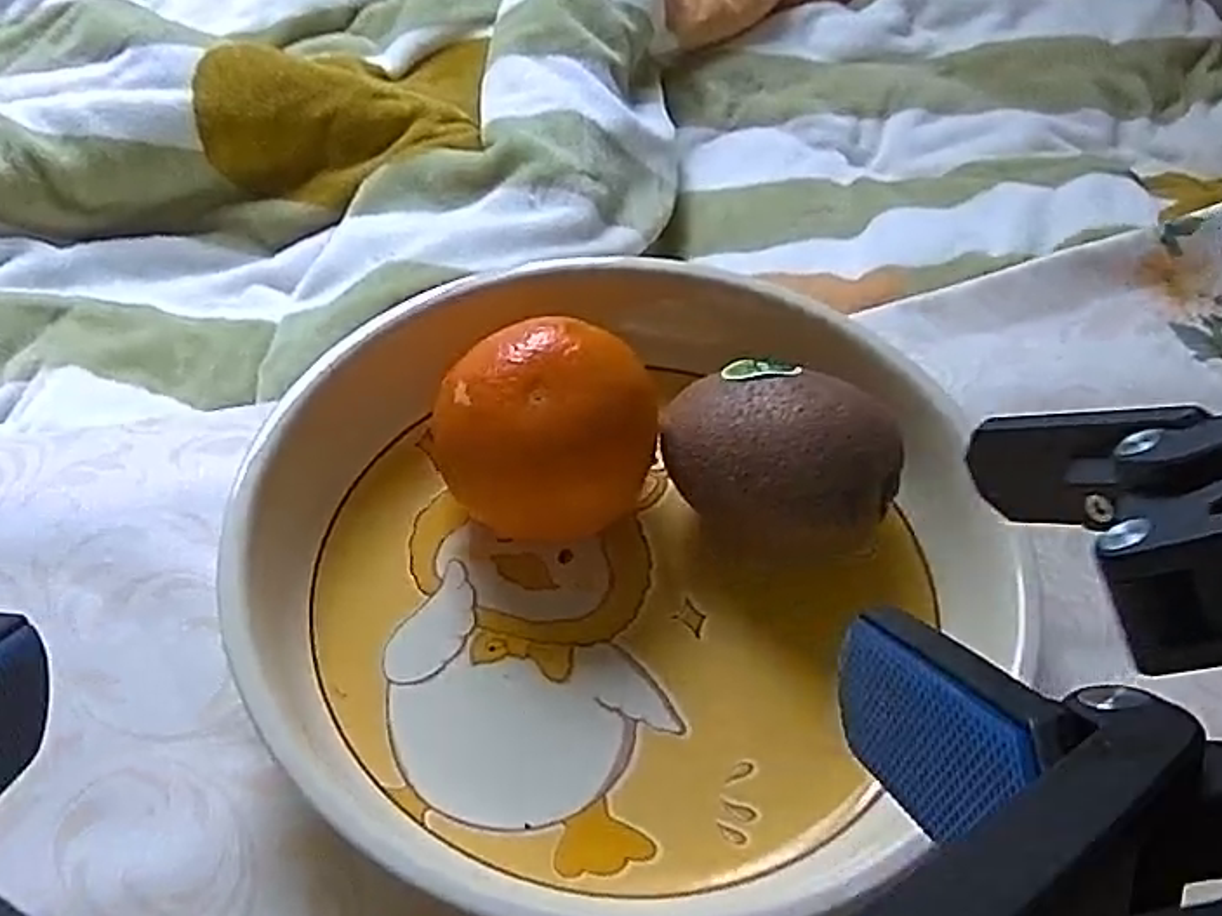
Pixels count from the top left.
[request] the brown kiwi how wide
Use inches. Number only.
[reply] 2.4
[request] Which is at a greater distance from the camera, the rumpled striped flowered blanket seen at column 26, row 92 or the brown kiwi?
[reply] rumpled striped flowered blanket
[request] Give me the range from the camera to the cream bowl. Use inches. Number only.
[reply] 11.6
